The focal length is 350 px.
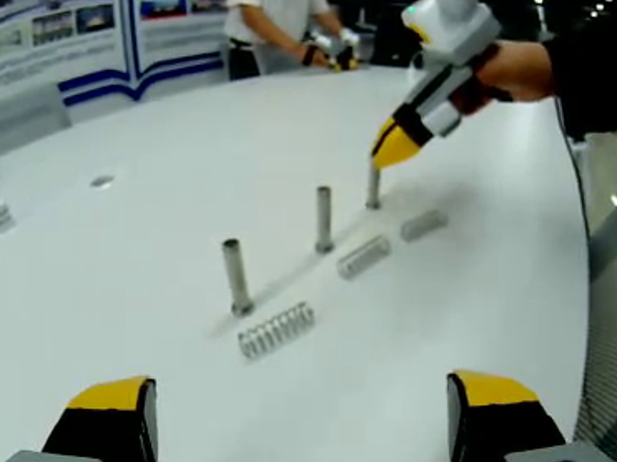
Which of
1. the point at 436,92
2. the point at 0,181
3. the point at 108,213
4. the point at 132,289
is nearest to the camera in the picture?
the point at 132,289

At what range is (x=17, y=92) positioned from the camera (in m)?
1.375

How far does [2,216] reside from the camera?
12.74 inches

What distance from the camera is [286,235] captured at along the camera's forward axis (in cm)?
33.0

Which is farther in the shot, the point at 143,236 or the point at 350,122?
the point at 350,122

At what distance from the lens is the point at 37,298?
0.243 m

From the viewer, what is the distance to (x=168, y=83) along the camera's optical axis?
2.235 m

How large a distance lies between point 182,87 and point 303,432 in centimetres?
263.4

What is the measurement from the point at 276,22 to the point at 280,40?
15.6 cm

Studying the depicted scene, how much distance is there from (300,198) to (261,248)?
0.336 feet

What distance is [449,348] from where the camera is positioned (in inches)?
8.31

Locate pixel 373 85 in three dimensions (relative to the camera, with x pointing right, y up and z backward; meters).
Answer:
(0.218, 0.479, -1.085)

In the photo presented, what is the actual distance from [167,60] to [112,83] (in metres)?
0.451

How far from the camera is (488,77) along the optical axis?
25.8cm

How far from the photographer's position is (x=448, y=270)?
0.280 meters

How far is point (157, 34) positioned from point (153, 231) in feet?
7.551

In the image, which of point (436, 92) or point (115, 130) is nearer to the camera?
point (436, 92)

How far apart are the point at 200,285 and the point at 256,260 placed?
0.054 meters

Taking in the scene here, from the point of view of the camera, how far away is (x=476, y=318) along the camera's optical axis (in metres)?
0.231

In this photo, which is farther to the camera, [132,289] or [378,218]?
[378,218]

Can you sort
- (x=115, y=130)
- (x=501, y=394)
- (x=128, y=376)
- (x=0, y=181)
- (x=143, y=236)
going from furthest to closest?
(x=115, y=130), (x=0, y=181), (x=143, y=236), (x=128, y=376), (x=501, y=394)

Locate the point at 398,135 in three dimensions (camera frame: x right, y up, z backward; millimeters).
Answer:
(83, 87, -307)

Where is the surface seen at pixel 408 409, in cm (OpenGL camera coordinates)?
(5.7, -10.1, -17.6)
